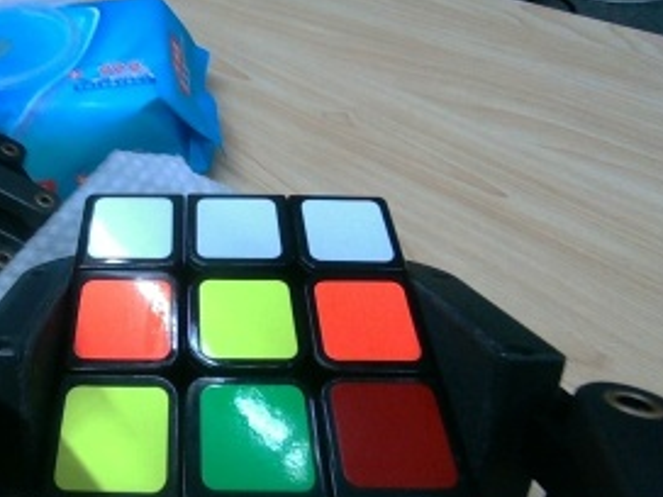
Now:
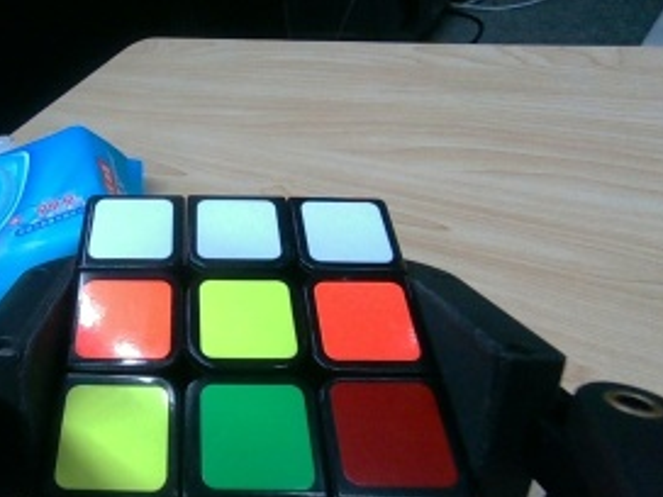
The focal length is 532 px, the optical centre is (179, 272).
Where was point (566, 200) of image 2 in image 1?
[634, 197]
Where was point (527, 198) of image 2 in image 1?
[595, 186]
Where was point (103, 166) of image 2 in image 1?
[174, 44]
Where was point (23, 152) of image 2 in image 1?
[93, 8]
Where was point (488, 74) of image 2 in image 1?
[591, 52]
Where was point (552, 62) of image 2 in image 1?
out of view
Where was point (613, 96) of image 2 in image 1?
out of view
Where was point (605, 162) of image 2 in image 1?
out of view
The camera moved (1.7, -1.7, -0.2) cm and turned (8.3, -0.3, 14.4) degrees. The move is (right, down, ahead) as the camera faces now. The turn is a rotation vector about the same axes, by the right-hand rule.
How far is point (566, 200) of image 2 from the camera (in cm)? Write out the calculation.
Match in image 1: (634, 197)
Lens distortion: small
Corrected for the turn = (634, 197) rotated by (-8.3, 0.3, -14.4) degrees = (605, 165)
Shift in x = 605 - 566 = 39 px
Pixels from centre = 605 - 179 = 426 px
Depth = (focal length · move right - pixels from centre · move ahead) / shift = (532 · 1.7 - 426 · (-0.2)) / 39 = (904.4 - (-85.2)) / 39 = 989.6 / 39 = 25.4 cm
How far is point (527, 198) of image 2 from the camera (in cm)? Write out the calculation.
Match in image 1: (595, 186)
Lens distortion: small
Corrected for the turn = (595, 186) rotated by (-8.3, 0.3, -14.4) degrees = (564, 164)
Shift in x = 564 - 527 = 37 px
Pixels from centre = 564 - 179 = 385 px
Depth = (focal length · move right - pixels from centre · move ahead) / shift = (532 · 1.7 - 385 · (-0.2)) / 37 = (904.4 - (-77)) / 37 = 981.4 / 37 = 26.5 cm
